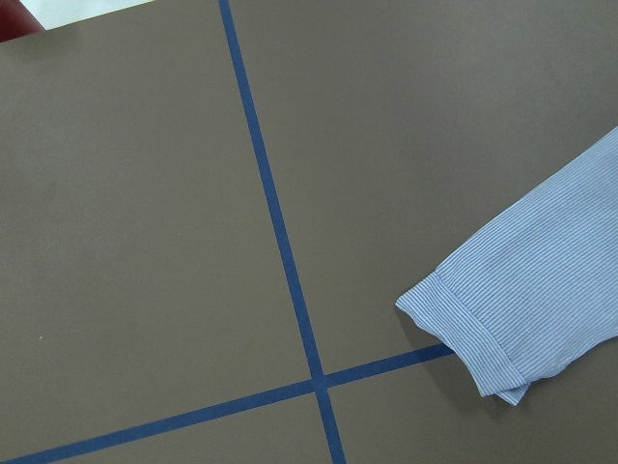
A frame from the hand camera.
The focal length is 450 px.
Estimate the distance between the camera and point [331, 208]. (in cm)
Around 39.0 cm
What's the camera's distance to point [407, 33] (cm)?
Around 42.9 cm
Say how much deeper point [90, 125] sits than point [310, 399]. (in cm)
Around 6.9 cm
Point [332, 223] — depth (cm)?
Around 38.7 cm
Let me know the depth of point [420, 168]. (in cm)
Around 39.5 cm
How far does the camera sit from point [556, 347] (cm)?
Around 34.0 cm
What's the 3D distance point [407, 33] to point [331, 208] (cm)?
Around 18.9 cm
